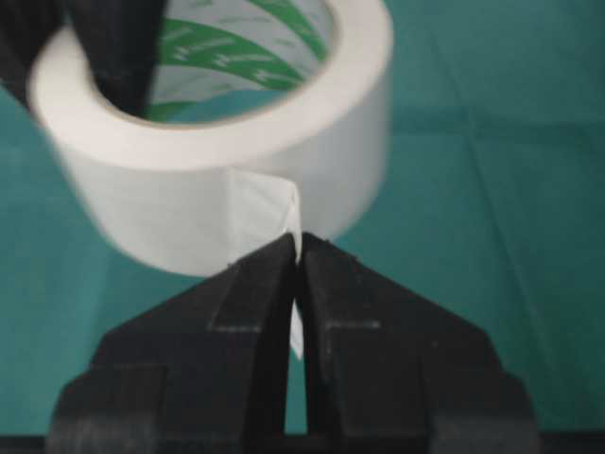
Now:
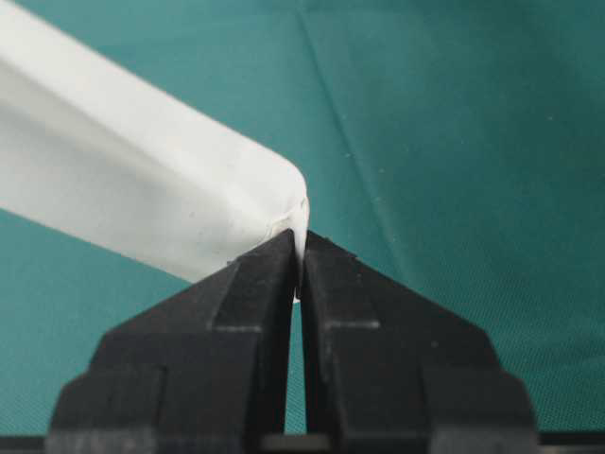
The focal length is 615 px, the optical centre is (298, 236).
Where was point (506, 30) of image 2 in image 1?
out of view
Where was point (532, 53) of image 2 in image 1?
out of view
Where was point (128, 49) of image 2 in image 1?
hidden
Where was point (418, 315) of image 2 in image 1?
on the gripper
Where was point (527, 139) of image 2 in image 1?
out of view
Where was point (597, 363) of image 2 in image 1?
out of view
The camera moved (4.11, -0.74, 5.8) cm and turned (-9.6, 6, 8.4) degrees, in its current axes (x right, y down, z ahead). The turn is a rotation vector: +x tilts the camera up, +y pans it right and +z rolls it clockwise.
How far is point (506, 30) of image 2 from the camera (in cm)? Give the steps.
Match in image 1: out of view, so can't triangulate
Depth: about 36.2 cm
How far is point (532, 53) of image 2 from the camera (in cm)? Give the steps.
Match in image 1: out of view, so can't triangulate
Depth: about 35.1 cm
